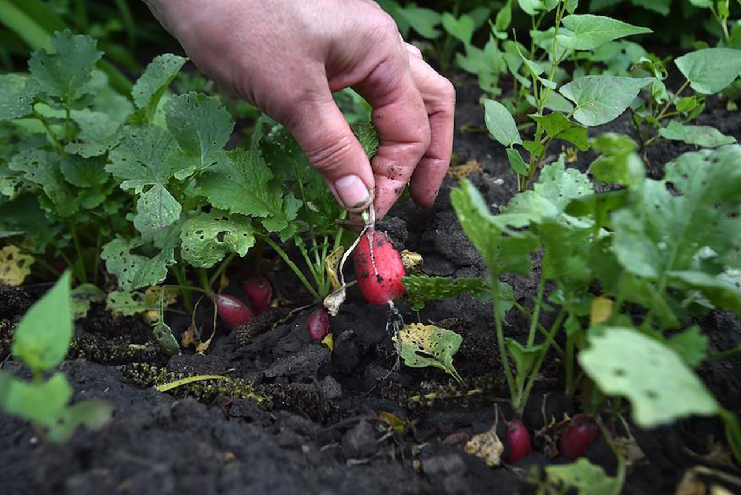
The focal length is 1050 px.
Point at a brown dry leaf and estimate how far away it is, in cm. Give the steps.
Pixel: (333, 266)
Edges: (332, 289), (337, 248)
Apparent size = sqrt((337 - 332)**2 + (289 - 248)**2) = 41 px
Physical size ~ 2.5 cm
Depth = focal length * physical size / apparent size = 1050 * 2.5 / 41 = 64.0 cm
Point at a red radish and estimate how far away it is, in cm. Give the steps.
Pixel: (378, 269)
Edges: (370, 230), (385, 304)
Apparent size = sqrt((385 - 370)**2 + (304 - 230)**2) = 76 px
Physical size ~ 4.4 cm
Depth = focal length * physical size / apparent size = 1050 * 4.4 / 76 = 60.8 cm
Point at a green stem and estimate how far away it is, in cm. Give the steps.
Pixel: (502, 339)
Edges: (491, 277), (513, 403)
Apparent size = sqrt((513 - 491)**2 + (403 - 277)**2) = 128 px
Physical size ~ 6.6 cm
Depth = focal length * physical size / apparent size = 1050 * 6.6 / 128 = 54.1 cm
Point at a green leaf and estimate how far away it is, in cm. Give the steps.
Pixel: (645, 376)
Edges: (589, 341), (715, 413)
Apparent size = sqrt((715 - 589)**2 + (413 - 341)**2) = 145 px
Physical size ~ 6.1 cm
Depth = focal length * physical size / apparent size = 1050 * 6.1 / 145 = 44.2 cm
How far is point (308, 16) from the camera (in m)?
0.572
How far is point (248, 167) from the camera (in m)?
0.634
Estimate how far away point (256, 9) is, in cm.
57.1
